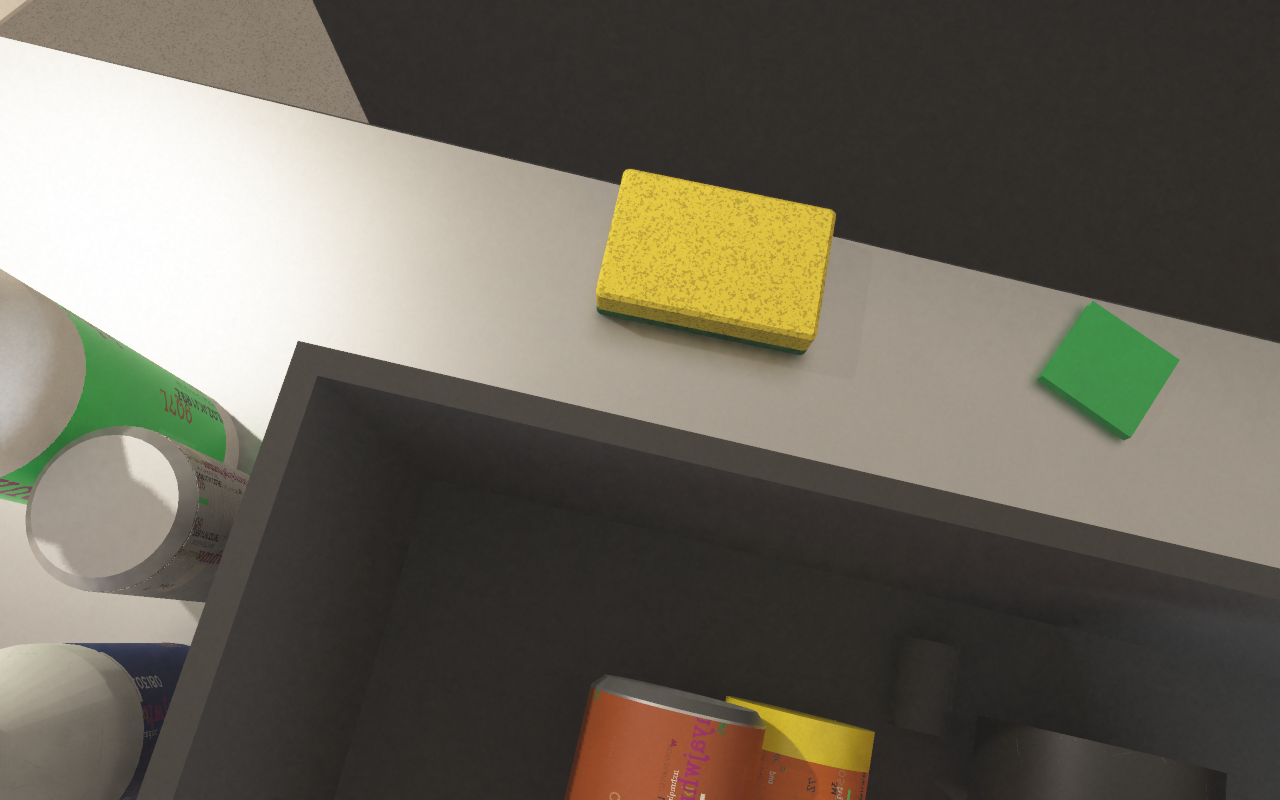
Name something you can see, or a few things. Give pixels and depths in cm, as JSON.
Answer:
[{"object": "can", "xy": [133, 515], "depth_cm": 27.9}, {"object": "sponge", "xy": [716, 262], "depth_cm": 42.6}]

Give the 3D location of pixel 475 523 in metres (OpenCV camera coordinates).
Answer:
(-0.076, 0.057, 0.412)

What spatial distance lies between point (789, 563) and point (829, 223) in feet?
0.538

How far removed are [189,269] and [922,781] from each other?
1.379ft

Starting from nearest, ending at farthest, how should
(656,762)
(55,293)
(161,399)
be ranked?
(656,762), (161,399), (55,293)

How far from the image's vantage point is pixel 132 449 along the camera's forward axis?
0.933ft

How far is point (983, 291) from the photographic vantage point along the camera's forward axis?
0.455m

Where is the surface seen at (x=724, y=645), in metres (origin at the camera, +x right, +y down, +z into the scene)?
(0.038, 0.111, 0.402)

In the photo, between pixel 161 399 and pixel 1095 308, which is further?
pixel 1095 308

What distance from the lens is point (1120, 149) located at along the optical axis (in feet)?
2.518

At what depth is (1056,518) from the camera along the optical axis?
0.829 feet

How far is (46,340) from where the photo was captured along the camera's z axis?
27.7 centimetres

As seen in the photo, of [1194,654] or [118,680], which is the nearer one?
[118,680]

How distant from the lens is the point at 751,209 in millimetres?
434

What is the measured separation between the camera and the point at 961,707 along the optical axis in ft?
1.308

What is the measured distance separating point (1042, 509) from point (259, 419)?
0.376m

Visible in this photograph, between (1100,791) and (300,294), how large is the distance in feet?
1.315

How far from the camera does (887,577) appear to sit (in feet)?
1.264
